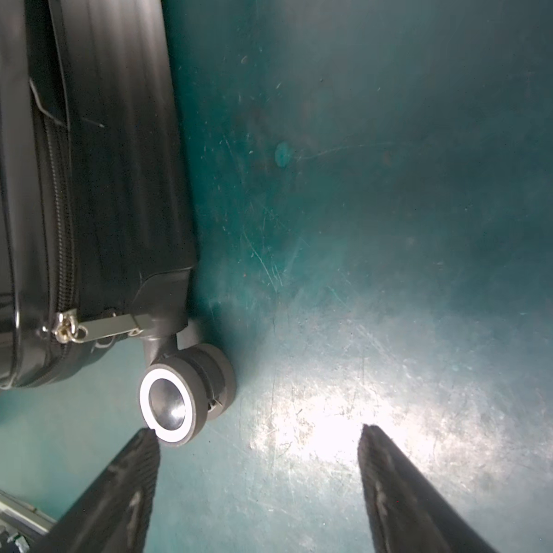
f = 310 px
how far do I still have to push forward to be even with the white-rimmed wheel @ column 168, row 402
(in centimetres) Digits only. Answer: 9.2
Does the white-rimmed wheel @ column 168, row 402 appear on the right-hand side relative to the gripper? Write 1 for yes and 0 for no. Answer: 0
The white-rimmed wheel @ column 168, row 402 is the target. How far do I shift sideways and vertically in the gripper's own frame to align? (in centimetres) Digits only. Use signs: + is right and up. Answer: (-5.3, -8.2)
